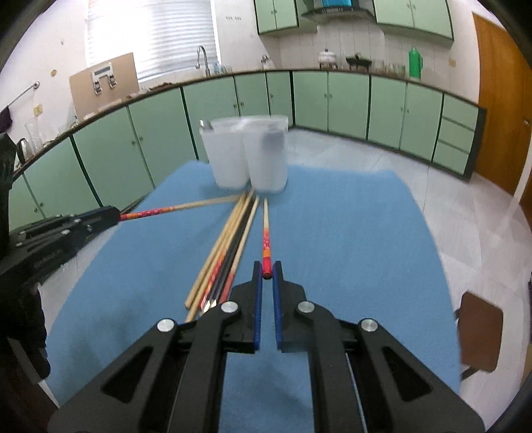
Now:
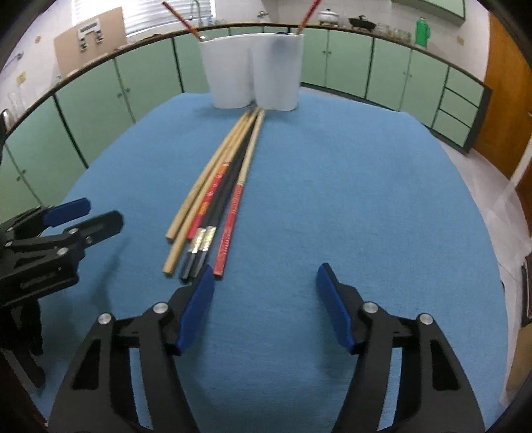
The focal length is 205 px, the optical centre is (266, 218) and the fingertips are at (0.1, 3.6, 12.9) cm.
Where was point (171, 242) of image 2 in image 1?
[188, 309]
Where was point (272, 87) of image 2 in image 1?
[264, 173]
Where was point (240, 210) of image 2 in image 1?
[233, 292]
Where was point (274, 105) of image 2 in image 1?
[266, 187]
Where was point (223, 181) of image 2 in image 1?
[222, 266]
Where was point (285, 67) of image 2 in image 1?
[273, 156]
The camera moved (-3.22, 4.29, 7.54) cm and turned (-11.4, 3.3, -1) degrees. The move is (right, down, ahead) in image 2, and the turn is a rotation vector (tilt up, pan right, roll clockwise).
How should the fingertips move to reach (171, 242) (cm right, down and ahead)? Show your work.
In image 1: (188, 309)
Lens distortion: too large to triangulate
Depth: about 14.7 cm
Right of the camera: about -7.4 cm
Down from the camera: about 1.9 cm
Offset = (right, down, depth) - fingertips = (-7.4, 1.9, 14.7) - (0.1, 3.6, 12.9) = (-7.5, -1.7, 1.8) cm
Between the fingers? no
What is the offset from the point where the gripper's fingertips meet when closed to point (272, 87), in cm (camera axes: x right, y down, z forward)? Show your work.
In image 1: (264, 173)
Lens distortion: too large to triangulate
Depth: about 25.4 cm
Right of the camera: about 0.9 cm
Down from the camera: about -19.0 cm
Offset = (right, down, depth) - fingertips = (0.9, -19.0, 25.4) - (0.1, 3.6, 12.9) = (0.8, -22.6, 12.5) cm
Between the fingers? no
